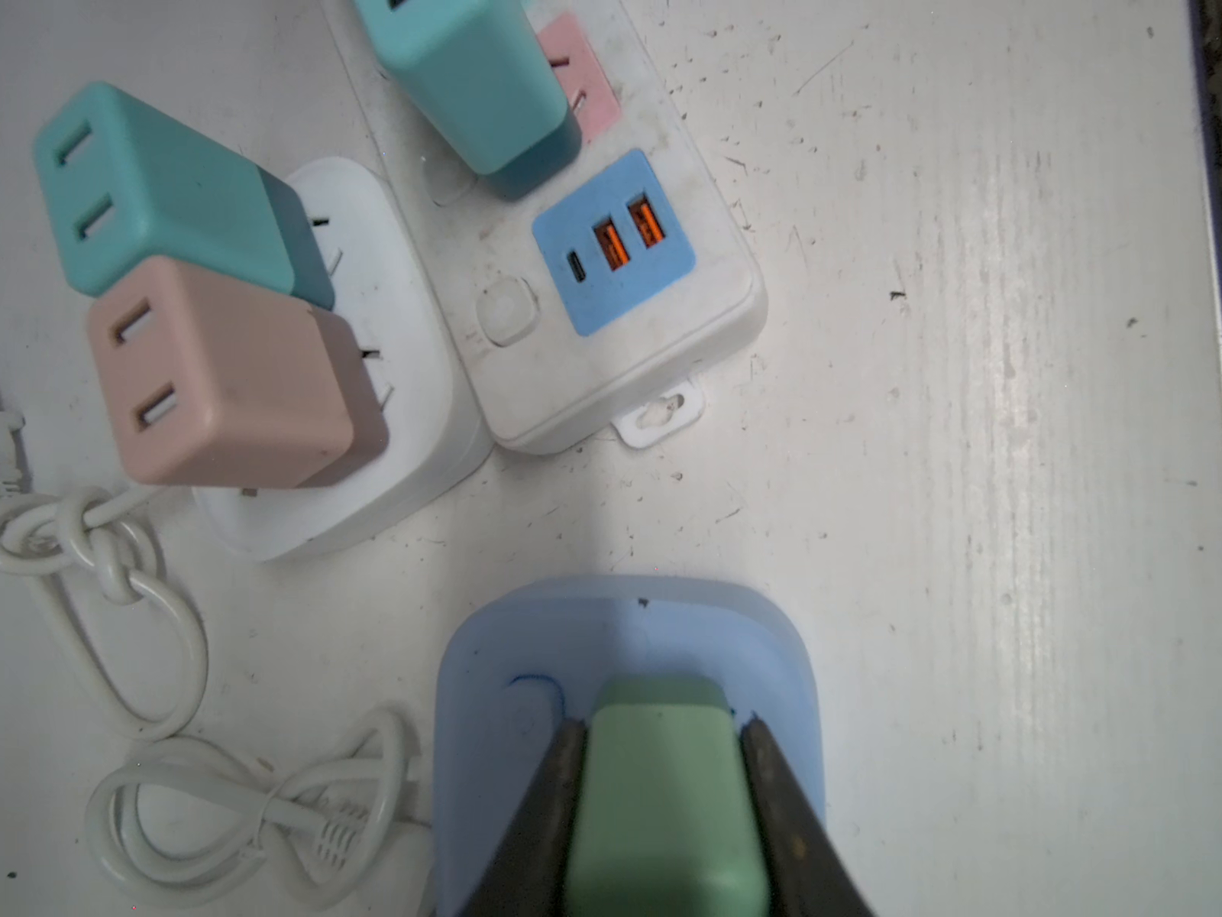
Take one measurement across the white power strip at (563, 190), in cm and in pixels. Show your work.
True size ≈ 7.8 cm
Edge pixels: (417, 249), (692, 140)
Size in pixels = √((692 − 417)² + (249 − 140)²) = 296 px
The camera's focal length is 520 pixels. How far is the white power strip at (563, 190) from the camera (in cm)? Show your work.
Distance = focal length × true size ÷ size in pixels = 520 × 7.8 ÷ 296 = 13.7 cm
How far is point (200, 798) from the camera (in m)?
0.191
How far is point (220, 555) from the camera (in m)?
0.194
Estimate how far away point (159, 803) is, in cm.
19.5
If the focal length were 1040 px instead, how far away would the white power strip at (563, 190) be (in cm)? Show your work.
Distance = focal length × true size ÷ size in pixels = 1040 × 7.8 ÷ 296 = 27.4 cm
